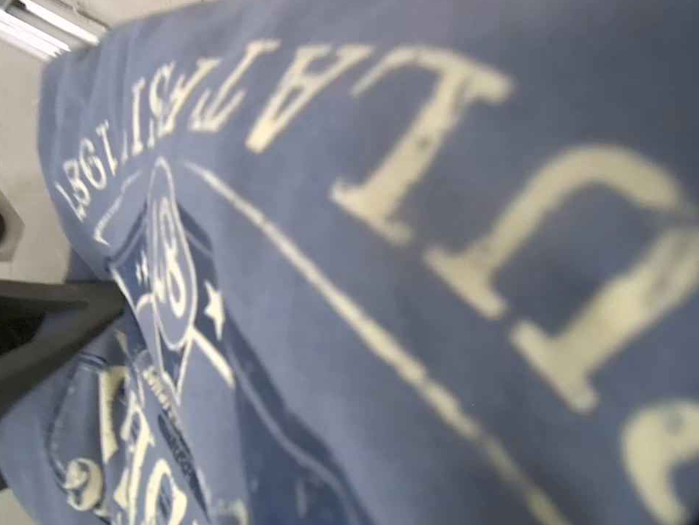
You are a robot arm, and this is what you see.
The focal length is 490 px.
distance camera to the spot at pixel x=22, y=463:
0.18 m.
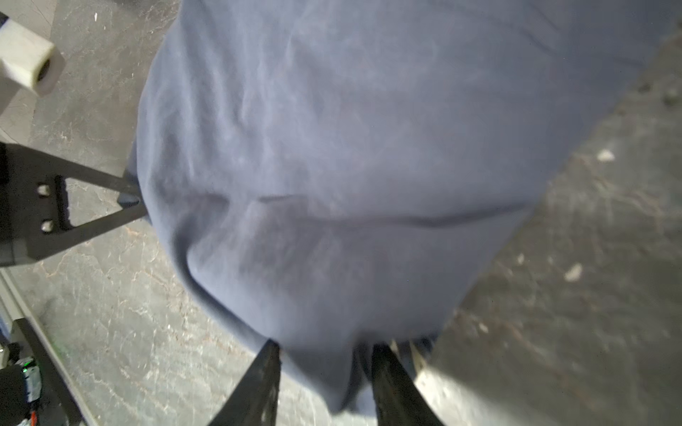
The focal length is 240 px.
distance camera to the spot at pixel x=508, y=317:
0.10 m.
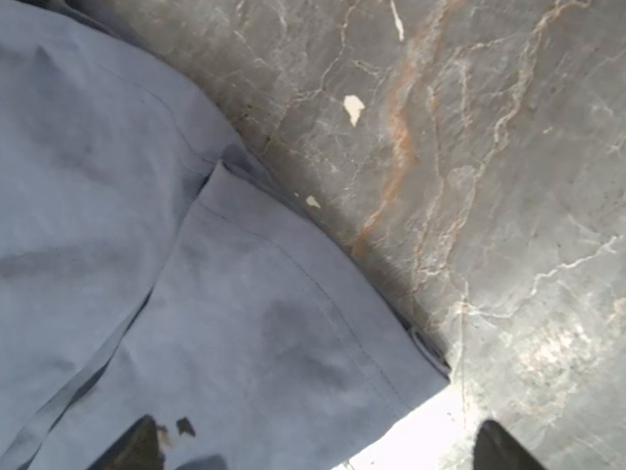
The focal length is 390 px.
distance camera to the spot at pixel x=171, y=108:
0.17 m.
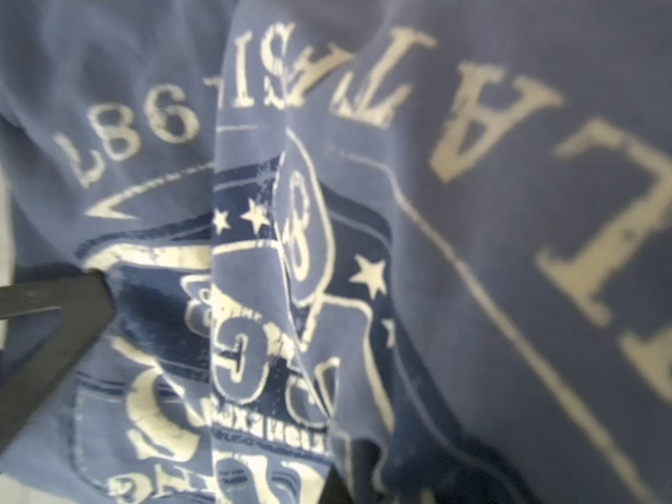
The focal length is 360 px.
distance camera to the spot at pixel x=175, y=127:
0.12 m.
